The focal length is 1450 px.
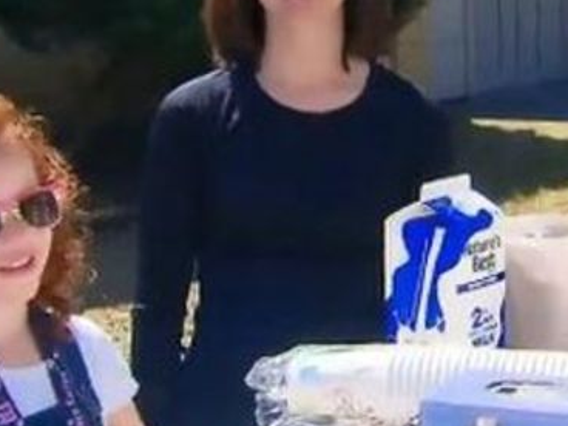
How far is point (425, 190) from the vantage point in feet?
6.94

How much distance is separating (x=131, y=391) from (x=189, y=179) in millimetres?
400

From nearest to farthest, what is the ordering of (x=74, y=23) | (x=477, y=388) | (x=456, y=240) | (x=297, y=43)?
(x=477, y=388) < (x=456, y=240) < (x=297, y=43) < (x=74, y=23)

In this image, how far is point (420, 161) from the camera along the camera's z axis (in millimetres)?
2456

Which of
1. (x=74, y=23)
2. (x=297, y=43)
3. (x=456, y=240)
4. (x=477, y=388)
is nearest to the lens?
(x=477, y=388)

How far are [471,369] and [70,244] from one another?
69 cm

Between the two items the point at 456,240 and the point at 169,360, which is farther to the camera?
the point at 169,360

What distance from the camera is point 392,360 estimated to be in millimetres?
1882

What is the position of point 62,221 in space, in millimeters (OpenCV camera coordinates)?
(-325, 12, 2119)

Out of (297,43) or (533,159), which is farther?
(533,159)

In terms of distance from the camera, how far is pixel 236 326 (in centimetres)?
238

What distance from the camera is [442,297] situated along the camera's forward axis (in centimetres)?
205

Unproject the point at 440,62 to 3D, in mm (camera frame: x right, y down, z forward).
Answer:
(1578, -1518, 14647)

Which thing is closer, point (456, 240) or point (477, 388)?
point (477, 388)

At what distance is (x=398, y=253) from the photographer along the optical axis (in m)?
2.06

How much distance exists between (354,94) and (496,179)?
7.83m

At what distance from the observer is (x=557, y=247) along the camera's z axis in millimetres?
2186

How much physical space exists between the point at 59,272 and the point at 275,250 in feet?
1.28

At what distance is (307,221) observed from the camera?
2357 mm

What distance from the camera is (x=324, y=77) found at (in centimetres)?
247

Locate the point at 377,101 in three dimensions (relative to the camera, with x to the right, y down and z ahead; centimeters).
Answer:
(16, -19, 246)

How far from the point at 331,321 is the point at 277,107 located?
1.20 ft

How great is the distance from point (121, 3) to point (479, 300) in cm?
759
